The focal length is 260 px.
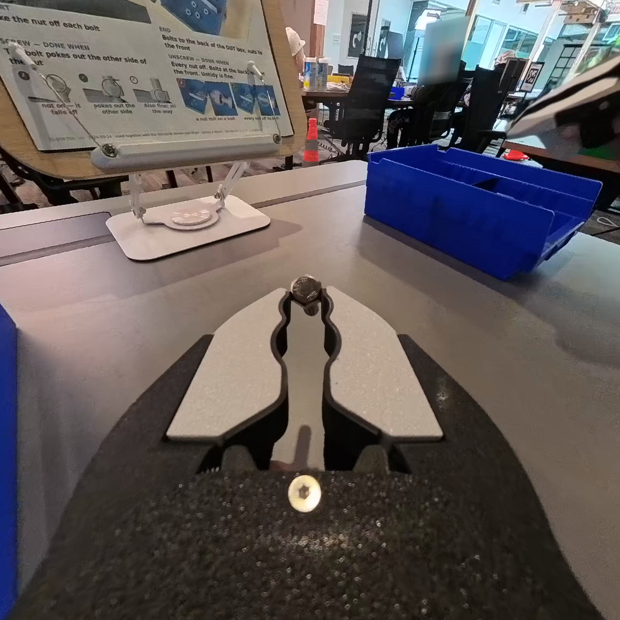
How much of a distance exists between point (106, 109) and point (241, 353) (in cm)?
32.3

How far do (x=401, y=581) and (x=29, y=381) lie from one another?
11.83 inches

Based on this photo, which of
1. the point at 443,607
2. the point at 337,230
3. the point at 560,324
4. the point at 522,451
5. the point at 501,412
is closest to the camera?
the point at 443,607

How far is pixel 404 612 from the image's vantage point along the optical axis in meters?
0.04

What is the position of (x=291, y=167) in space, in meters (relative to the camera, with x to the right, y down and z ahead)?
(-0.213, -1.565, 2.899)

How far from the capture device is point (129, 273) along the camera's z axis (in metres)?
0.33

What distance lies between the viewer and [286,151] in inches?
14.85

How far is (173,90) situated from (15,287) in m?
0.28

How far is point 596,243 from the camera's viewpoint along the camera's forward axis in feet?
1.58

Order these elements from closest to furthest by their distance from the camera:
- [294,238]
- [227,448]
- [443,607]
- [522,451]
[443,607], [227,448], [522,451], [294,238]

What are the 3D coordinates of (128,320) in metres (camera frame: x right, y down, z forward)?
(-0.188, 0.011, 0.271)

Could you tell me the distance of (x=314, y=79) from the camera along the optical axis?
232.3cm

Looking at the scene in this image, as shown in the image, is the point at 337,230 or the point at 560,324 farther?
the point at 337,230

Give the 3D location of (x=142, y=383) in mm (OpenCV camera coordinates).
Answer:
(-141, 62, 220)

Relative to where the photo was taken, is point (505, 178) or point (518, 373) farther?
point (505, 178)

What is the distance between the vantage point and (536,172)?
44.0 centimetres

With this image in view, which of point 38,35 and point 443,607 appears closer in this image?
point 443,607

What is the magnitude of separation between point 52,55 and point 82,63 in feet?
0.07

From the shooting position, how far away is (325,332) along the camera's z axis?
4.11 inches

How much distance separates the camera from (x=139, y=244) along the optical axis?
37.4 centimetres

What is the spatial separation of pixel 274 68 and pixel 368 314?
414 mm

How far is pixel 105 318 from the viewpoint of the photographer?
271 mm
